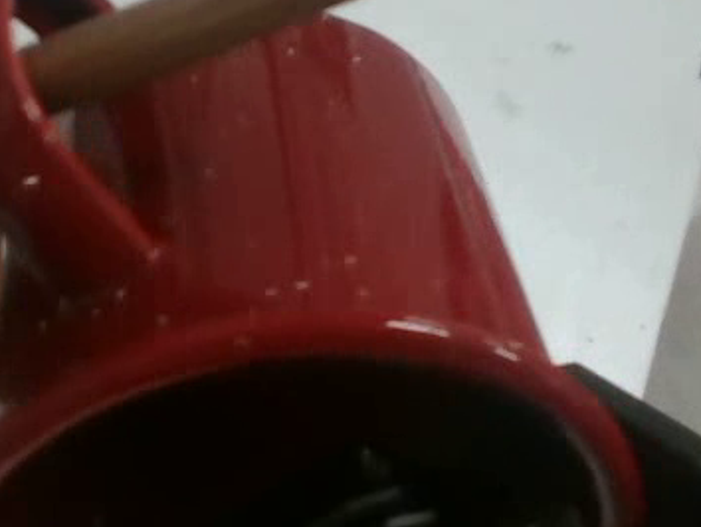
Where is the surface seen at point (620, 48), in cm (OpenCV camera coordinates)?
(11.9, -9.5, 52.5)

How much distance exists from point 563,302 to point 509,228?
0.118ft

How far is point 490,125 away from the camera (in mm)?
495

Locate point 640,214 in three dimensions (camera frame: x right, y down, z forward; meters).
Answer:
(0.121, -0.020, 0.501)

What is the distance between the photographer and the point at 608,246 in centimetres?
49.2

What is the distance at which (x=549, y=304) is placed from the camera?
47.7 cm

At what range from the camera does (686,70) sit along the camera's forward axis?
530mm

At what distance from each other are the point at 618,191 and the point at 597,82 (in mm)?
51

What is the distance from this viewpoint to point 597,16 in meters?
0.53

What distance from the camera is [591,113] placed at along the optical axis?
0.51m

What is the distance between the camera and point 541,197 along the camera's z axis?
0.49 m

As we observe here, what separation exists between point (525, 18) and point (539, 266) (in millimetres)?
114

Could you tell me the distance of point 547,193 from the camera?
0.49m

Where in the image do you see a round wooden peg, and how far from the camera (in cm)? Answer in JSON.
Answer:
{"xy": [206, 18], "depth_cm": 12.6}
